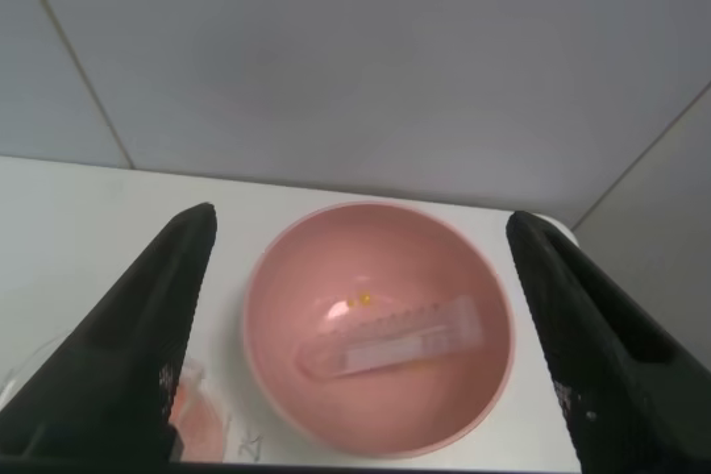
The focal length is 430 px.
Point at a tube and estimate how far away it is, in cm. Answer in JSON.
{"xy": [394, 345], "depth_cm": 29.0}
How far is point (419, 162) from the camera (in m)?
0.335
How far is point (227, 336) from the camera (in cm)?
30.2
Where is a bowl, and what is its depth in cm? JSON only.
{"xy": [289, 250], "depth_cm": 26.5}
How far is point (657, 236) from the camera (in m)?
0.369
